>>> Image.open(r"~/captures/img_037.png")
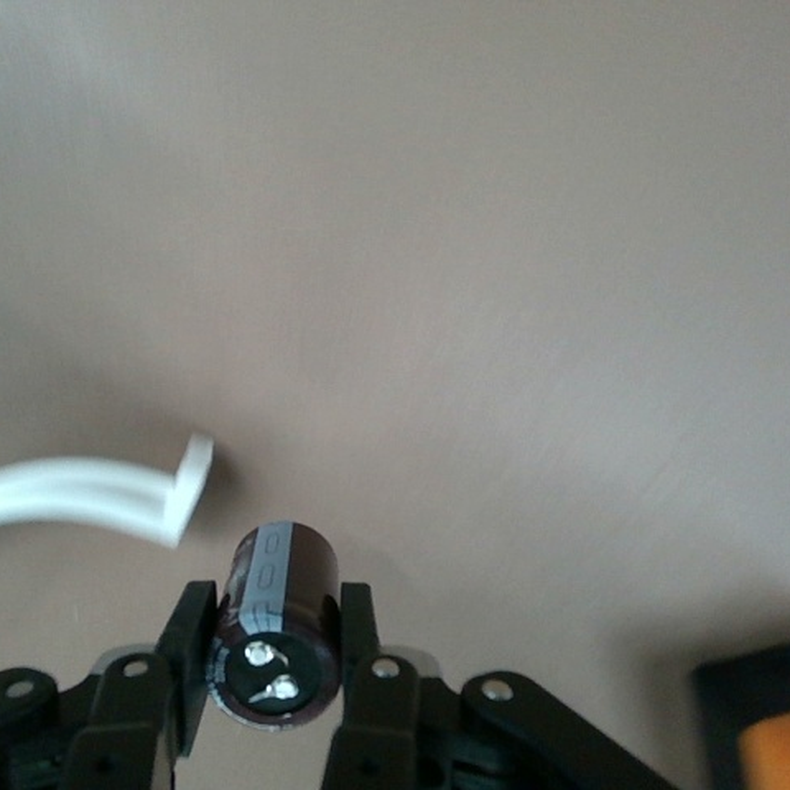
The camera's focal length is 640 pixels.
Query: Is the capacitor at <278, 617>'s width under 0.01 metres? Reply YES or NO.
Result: NO.
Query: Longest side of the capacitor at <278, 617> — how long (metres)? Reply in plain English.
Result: 0.049 metres end to end.
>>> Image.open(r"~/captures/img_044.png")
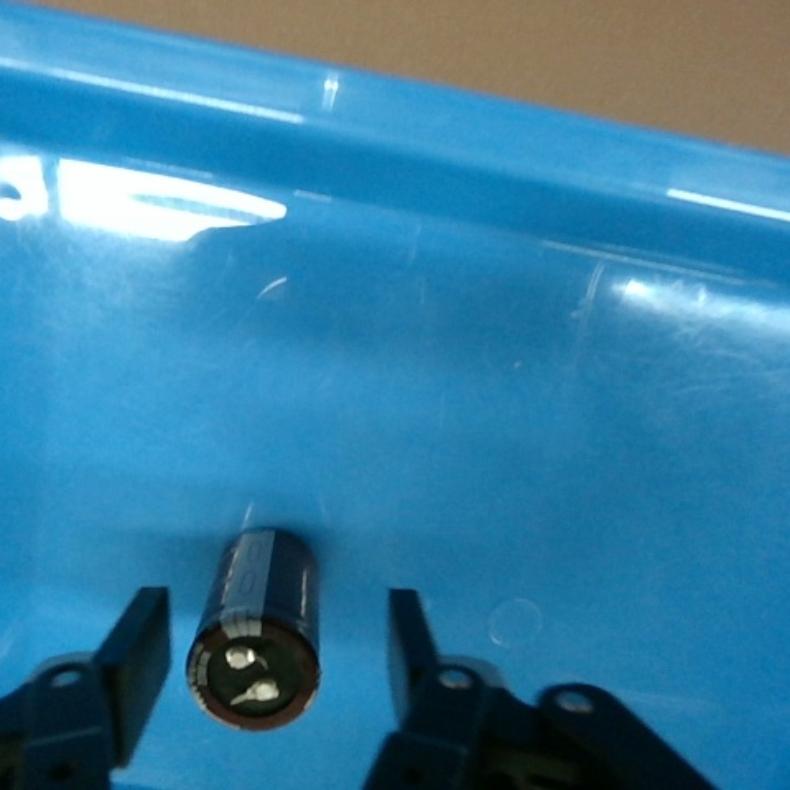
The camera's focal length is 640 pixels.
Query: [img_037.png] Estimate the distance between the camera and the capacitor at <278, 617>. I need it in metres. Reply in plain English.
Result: That's 0.131 metres.
